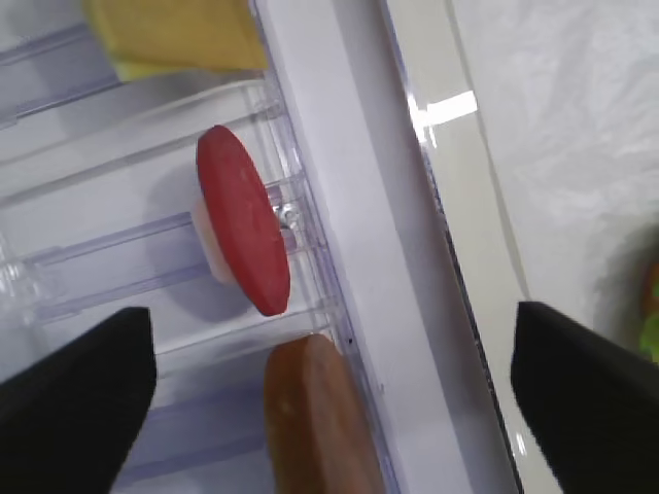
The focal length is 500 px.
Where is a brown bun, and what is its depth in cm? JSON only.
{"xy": [314, 423], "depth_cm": 17.8}
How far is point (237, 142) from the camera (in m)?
0.232
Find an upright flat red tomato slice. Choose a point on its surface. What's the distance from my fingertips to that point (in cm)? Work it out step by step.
Where the fingertips would meet: at (335, 339), depth ≈ 12.1 cm
Upright flat red tomato slice: at (242, 234), depth ≈ 19.1 cm
Ahead = object depth - fingertip depth = 19.1 - 12.1 = 7.0 cm
Right of the fingertips ≈ -3.4 cm
Down from the fingertips ≈ -2.4 cm
Distance = √(ahead² + right² + down²) = √(7.0² + (-3.4)² + (-2.4)²) = 8.1 cm
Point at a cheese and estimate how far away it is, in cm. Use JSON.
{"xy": [170, 35], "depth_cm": 19.7}
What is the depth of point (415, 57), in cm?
24.9
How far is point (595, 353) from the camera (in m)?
0.091
